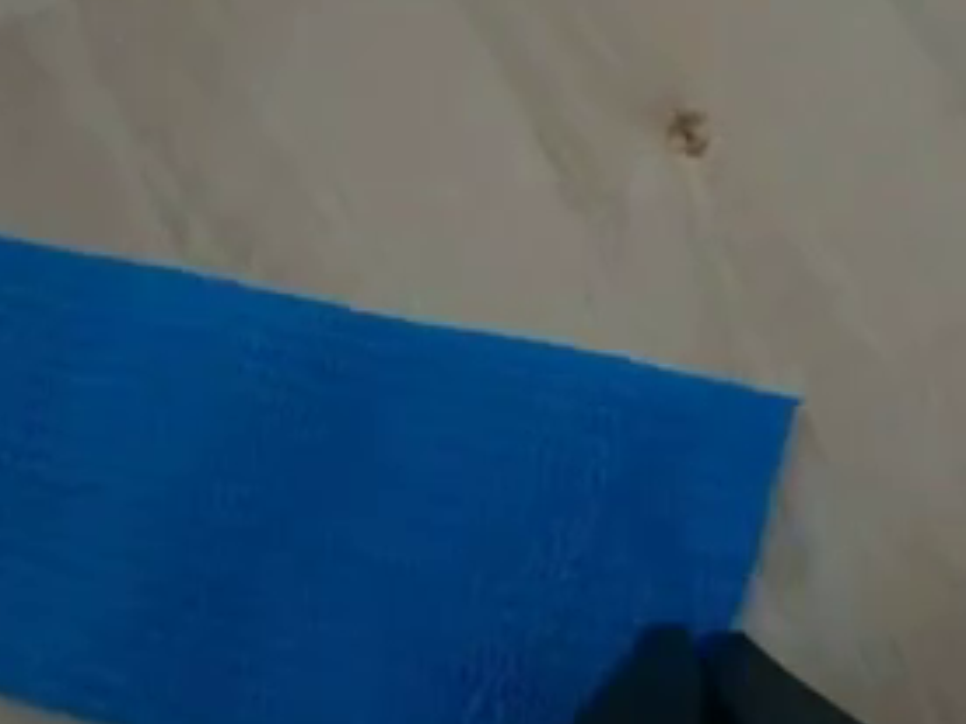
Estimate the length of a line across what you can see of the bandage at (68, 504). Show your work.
Actual size ≈ 5.2 cm
Opposite edges: (24, 702), (124, 259)
Size in pixels = √((124 - 24)² + (702 - 259)²) = 454 px
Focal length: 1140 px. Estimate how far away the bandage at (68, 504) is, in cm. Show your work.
Depth = focal length × actual size / size in pixels = 1140 × 5.2 / 454 = 13.1 cm
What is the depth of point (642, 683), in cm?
9.1
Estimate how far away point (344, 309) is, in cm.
12.9
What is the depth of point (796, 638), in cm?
11.3
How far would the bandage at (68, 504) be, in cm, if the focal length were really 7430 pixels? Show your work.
Depth = focal length × actual size / size in pixels = 7430 × 5.2 / 454 = 85.1 cm
